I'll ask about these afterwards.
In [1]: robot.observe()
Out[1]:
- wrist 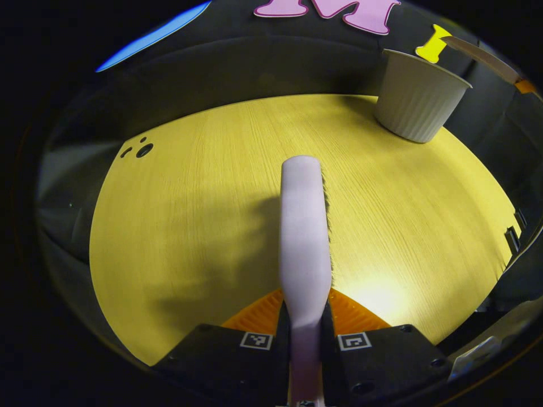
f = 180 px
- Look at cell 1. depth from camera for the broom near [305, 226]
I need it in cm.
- Depth: 12.3 cm.
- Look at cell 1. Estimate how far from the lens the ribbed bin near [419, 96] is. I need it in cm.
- 18.5 cm or so.
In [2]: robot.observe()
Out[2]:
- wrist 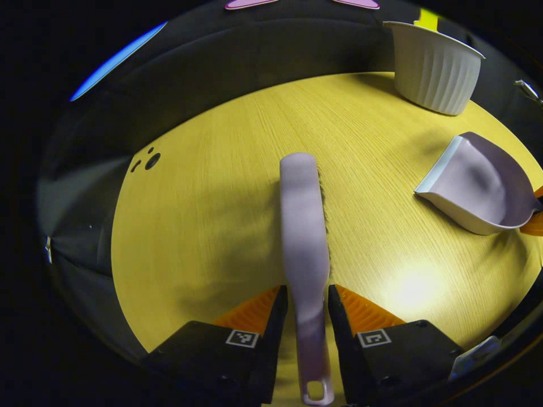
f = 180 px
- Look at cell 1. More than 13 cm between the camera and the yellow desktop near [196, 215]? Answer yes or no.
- yes
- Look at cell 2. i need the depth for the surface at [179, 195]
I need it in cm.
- Approximately 24.9 cm.
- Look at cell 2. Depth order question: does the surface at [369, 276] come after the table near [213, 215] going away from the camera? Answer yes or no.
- no
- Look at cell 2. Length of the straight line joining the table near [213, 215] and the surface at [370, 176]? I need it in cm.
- ~19.2 cm
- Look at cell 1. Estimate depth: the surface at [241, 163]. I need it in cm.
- It's 26.7 cm away.
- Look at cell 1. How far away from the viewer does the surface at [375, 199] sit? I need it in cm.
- Close to 21.8 cm.
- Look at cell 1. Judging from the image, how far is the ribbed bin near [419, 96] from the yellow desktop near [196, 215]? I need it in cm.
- roughly 43.0 cm
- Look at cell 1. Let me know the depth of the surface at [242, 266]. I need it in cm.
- 18.7 cm.
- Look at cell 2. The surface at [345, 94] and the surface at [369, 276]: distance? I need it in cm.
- They're about 34.0 cm apart.
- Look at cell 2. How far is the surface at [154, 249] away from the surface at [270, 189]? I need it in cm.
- roughly 20.1 cm
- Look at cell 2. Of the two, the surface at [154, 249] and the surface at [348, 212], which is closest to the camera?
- The surface at [348, 212] sits closer.
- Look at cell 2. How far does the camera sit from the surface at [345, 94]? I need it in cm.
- Close to 26.1 cm.
